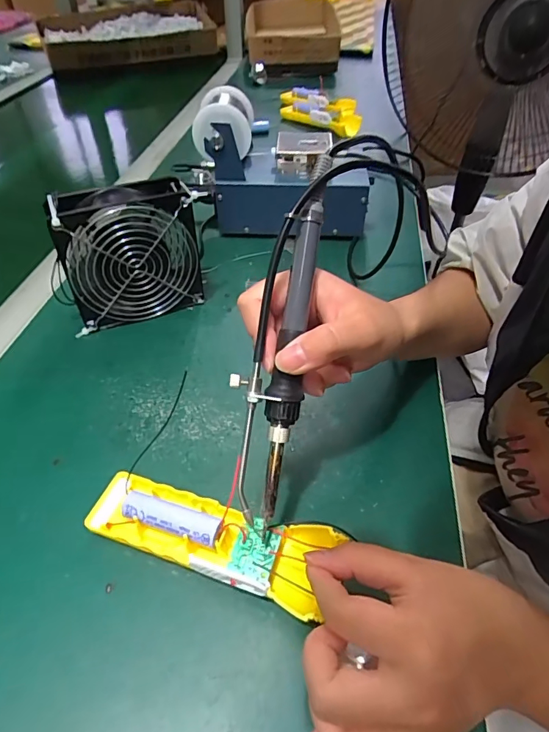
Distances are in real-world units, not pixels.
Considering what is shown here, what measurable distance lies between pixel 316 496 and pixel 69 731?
0.188 metres

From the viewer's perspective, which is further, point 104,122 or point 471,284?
point 104,122

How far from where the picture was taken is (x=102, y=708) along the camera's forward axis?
9.38 inches

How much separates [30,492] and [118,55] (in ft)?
3.642

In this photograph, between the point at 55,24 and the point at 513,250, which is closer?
the point at 513,250

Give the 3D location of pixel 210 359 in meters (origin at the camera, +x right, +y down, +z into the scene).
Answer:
(-0.060, -0.006, 0.423)

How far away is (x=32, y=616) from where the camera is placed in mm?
267

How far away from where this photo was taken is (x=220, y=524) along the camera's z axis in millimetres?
276

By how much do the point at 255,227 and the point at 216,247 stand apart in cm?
5.4

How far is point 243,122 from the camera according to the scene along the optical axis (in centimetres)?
50.0

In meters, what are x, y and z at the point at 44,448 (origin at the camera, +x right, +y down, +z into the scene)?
(-0.179, 0.064, 0.351)

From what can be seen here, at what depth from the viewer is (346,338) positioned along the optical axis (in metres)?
0.240

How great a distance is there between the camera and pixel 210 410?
37.8 cm

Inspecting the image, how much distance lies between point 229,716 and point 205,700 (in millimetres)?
15

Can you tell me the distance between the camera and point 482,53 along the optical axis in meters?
0.630

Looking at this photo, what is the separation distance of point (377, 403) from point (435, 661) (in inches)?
8.29

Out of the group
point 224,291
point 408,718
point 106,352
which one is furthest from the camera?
point 224,291

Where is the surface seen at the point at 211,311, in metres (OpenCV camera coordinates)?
(-0.065, -0.057, 0.468)

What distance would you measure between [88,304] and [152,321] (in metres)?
0.063

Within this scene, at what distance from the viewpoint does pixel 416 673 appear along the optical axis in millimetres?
191

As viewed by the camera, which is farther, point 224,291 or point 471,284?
point 224,291

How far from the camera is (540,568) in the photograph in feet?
0.945

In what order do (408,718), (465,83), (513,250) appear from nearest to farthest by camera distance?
(408,718) → (513,250) → (465,83)
